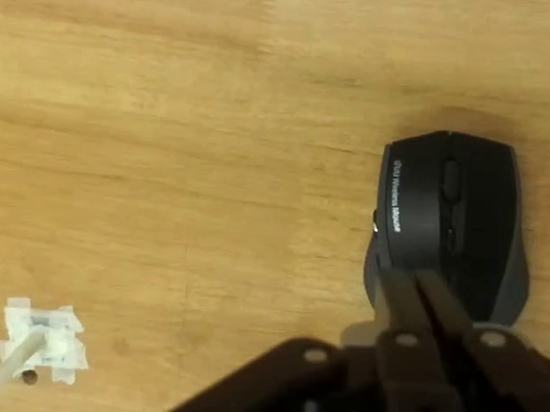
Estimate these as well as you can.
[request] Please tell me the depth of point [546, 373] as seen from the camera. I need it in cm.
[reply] 11 cm.
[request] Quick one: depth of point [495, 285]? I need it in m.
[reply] 0.26 m.
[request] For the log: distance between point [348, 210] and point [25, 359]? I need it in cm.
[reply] 18 cm.
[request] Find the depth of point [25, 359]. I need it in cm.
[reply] 32 cm.
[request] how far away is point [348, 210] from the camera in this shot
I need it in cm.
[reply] 30 cm.
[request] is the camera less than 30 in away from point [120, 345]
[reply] Yes.
